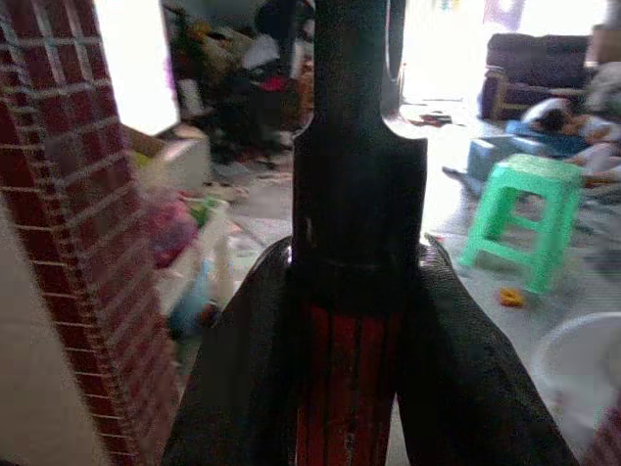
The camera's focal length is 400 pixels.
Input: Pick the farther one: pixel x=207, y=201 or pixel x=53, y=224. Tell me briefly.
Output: The more distant is pixel x=207, y=201.
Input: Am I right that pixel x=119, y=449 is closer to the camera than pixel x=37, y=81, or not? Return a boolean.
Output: false
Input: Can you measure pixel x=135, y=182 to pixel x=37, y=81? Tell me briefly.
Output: About 8.5 inches, straight-line.
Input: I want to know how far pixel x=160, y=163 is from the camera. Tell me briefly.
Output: I'd estimate 41.1 inches.
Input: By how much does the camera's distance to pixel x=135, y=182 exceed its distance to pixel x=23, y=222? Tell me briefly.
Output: 5.8 inches more distance.
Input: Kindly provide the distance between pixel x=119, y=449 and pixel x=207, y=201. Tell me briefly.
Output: Somewhere around 25.7 inches.
